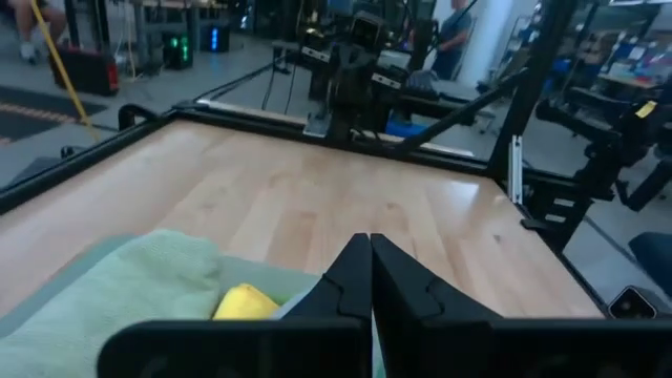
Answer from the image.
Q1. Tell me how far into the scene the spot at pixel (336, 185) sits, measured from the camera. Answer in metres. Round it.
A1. 0.60 m.

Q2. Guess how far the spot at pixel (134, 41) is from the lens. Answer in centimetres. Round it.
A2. 402 cm.

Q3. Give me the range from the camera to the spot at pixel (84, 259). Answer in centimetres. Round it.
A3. 25 cm.

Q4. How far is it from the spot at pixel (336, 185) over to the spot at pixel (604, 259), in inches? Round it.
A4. 88 in.

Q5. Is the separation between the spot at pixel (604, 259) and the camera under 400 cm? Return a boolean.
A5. True

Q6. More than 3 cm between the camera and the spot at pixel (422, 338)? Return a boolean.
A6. True

